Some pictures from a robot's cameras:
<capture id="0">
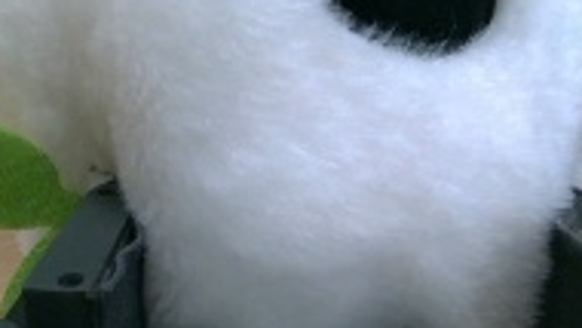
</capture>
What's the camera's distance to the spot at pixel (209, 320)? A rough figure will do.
3 inches.
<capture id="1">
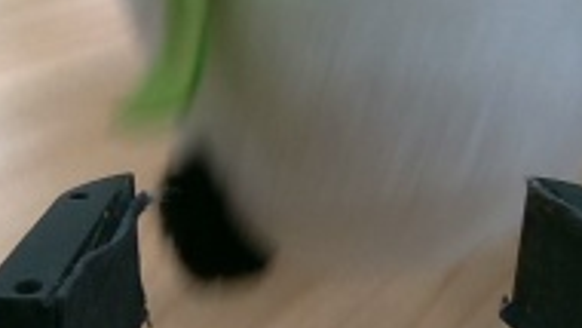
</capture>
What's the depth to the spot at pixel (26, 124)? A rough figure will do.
11 inches.
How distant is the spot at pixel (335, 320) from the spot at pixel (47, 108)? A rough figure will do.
6 inches.
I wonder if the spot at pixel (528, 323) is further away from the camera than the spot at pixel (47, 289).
Yes.
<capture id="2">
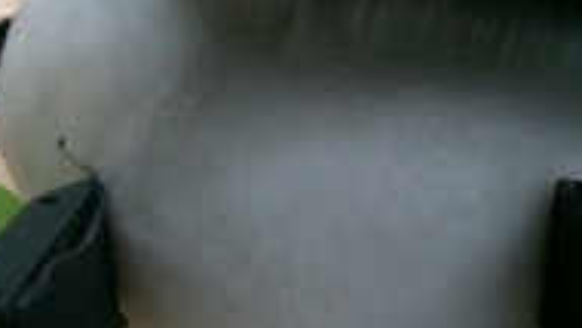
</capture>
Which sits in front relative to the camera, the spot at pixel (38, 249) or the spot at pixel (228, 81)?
The spot at pixel (38, 249).
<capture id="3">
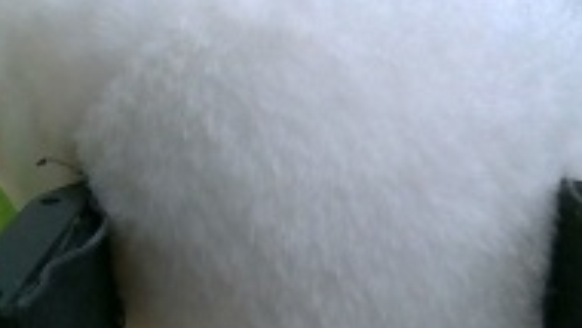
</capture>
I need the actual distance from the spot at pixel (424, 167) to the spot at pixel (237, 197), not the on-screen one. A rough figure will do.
1 inch.
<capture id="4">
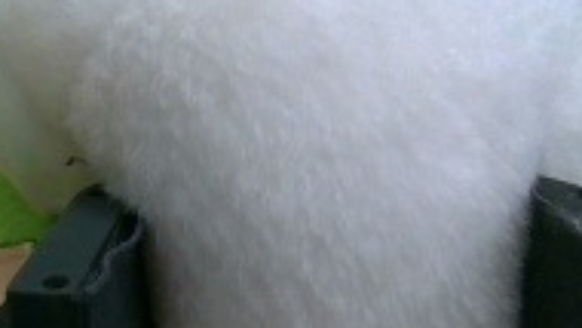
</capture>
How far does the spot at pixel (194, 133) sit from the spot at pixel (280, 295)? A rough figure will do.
1 inch.
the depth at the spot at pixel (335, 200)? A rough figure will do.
4 inches.
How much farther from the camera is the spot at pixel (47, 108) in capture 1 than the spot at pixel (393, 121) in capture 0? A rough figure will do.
8 inches.
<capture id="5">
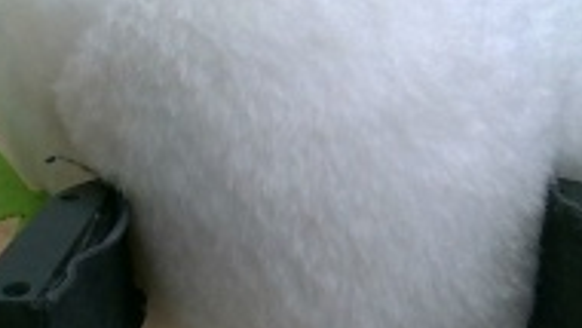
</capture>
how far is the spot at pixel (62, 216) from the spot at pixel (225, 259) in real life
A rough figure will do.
1 inch.
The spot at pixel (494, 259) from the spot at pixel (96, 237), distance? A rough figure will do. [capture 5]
2 inches.
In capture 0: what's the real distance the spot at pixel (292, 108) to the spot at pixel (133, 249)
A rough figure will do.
1 inch.
